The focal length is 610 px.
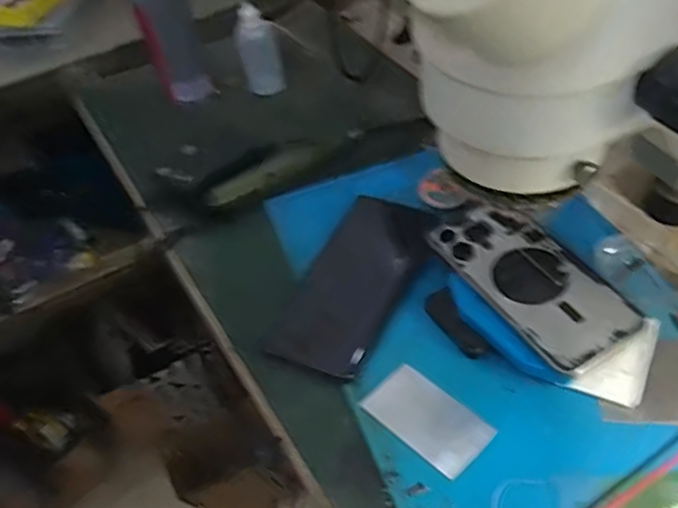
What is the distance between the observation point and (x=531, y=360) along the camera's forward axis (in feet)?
1.253

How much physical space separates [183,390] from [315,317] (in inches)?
31.60

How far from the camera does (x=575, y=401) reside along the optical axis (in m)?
0.379

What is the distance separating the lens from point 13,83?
2.281 feet

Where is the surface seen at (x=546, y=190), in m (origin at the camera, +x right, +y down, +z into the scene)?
(0.106, -0.031, 0.308)

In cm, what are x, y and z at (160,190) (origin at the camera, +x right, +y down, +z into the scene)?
(-15.0, -5.0, 56.2)

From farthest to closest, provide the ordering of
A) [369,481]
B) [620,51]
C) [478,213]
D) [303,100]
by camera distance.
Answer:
[303,100] > [478,213] > [369,481] > [620,51]

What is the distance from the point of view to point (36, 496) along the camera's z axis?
1146 millimetres

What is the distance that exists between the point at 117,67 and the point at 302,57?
0.632ft

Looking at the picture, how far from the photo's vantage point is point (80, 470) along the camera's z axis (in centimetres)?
116.7

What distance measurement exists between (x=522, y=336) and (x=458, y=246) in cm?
8.8

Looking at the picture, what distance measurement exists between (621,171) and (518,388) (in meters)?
0.225

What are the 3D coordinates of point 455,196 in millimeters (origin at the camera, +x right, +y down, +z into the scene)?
(98, -45, 513)

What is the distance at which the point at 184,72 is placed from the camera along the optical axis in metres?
0.695

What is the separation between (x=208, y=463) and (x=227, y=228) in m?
0.788

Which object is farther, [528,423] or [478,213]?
[478,213]

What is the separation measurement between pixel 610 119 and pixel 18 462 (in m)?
1.212

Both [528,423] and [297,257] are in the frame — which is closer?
[528,423]

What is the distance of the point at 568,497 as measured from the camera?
33.2 cm

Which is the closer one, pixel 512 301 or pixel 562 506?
pixel 562 506

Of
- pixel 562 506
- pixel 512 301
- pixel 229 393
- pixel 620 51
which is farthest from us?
pixel 229 393

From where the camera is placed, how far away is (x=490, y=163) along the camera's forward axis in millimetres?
302

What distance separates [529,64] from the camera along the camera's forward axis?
0.239 metres
